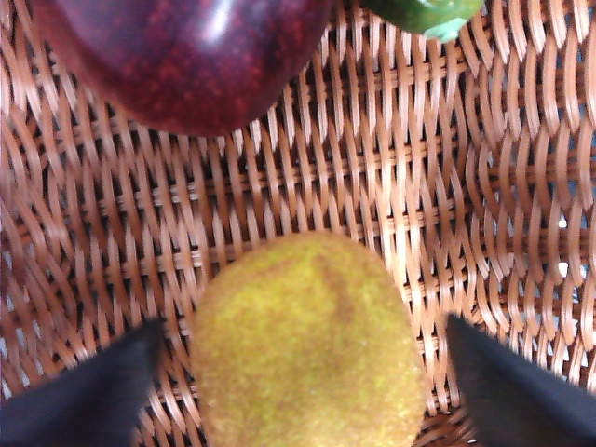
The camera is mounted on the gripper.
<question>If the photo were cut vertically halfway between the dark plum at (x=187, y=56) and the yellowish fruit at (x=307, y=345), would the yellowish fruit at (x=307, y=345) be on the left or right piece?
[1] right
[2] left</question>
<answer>1</answer>
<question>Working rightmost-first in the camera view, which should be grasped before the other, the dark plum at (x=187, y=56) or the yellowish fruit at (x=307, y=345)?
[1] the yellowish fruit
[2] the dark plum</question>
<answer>1</answer>
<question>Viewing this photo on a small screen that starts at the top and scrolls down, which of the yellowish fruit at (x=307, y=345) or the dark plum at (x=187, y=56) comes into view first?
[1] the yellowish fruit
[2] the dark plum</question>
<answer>2</answer>
